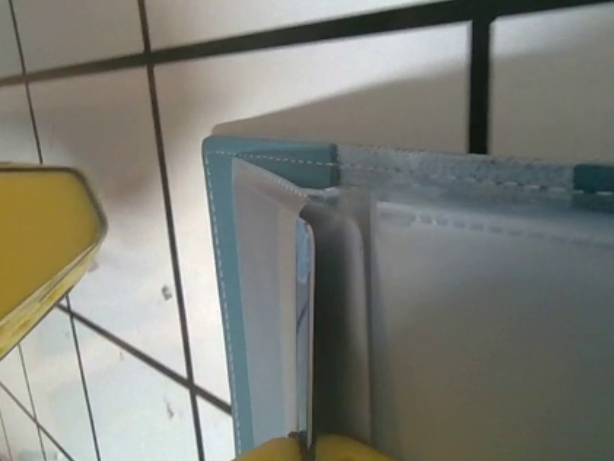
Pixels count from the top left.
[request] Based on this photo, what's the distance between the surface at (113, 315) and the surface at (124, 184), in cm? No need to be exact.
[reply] 6 cm
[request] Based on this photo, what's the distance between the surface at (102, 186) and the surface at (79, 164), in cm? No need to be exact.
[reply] 2 cm
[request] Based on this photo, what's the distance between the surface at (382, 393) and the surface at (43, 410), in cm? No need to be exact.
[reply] 31 cm
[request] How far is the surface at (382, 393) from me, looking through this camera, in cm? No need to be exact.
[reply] 8 cm
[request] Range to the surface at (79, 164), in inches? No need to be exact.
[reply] 8 in
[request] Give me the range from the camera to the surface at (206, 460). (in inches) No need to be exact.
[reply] 7 in
